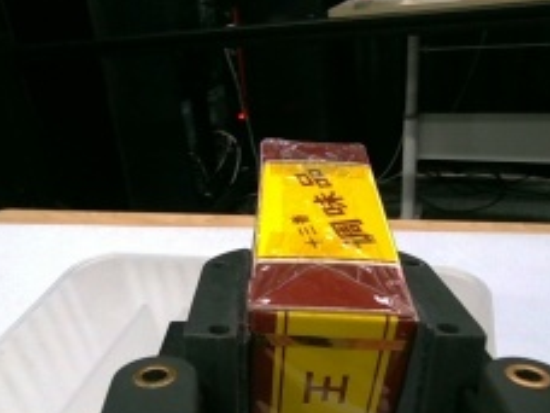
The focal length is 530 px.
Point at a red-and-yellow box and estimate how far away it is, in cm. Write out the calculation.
Location: (331, 310)
Edge pixels: (253, 351), (405, 352)
Apparent size = √((405 − 253)² + (352 − 351)²) = 152 px
Actual size ≈ 2.3 cm
Depth = focal length × actual size / apparent size = 530 × 2.3 / 152 = 8.0 cm
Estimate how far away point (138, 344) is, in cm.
31.3
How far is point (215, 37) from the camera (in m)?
1.197
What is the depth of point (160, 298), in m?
0.323
